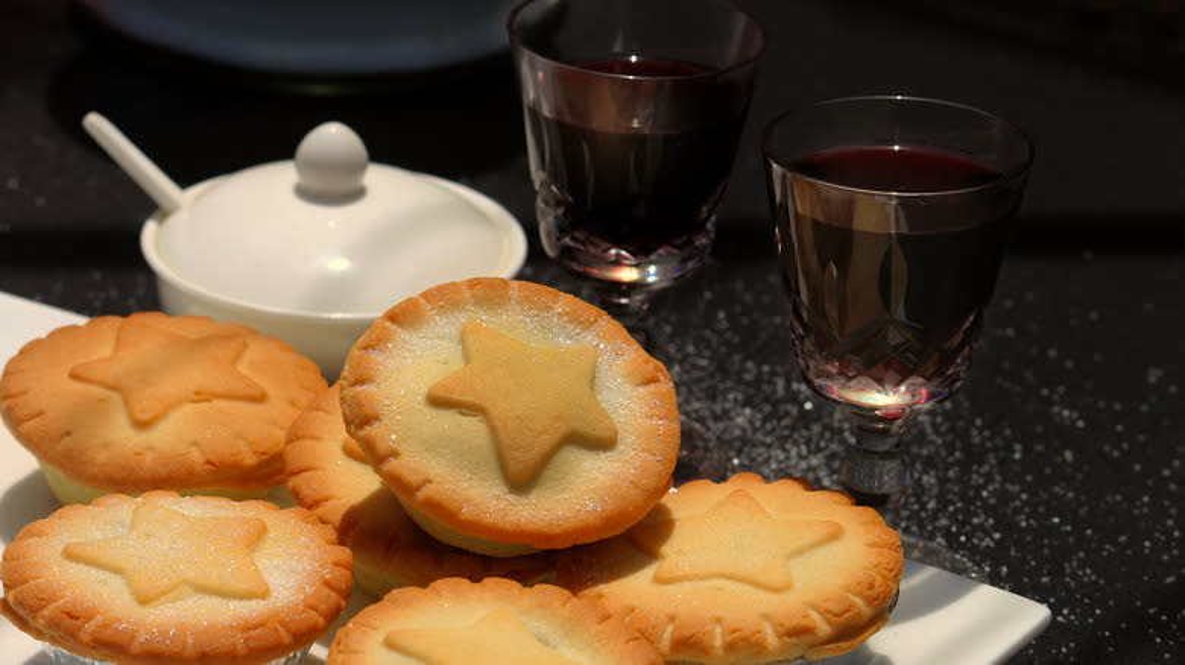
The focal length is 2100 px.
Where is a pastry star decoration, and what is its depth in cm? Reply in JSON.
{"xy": [731, 544], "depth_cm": 44.9}
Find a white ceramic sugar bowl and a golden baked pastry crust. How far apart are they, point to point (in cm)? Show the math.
White ceramic sugar bowl: at (322, 245), depth ~ 53.9 cm
Golden baked pastry crust: at (465, 442), depth ~ 44.3 cm
Difference across the image ~ 6.2 cm
Depth difference = 53.9 - 44.3 = 9.6 cm
Total distance = sqrt(difference across the image**2 + depth difference**2) = sqrt(6.2**2 + 9.6**2) = 11.4 cm
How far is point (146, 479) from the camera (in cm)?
46.6
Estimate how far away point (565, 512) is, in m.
0.436
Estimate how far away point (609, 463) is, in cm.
44.8
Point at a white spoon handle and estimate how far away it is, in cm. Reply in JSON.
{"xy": [134, 163], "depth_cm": 56.2}
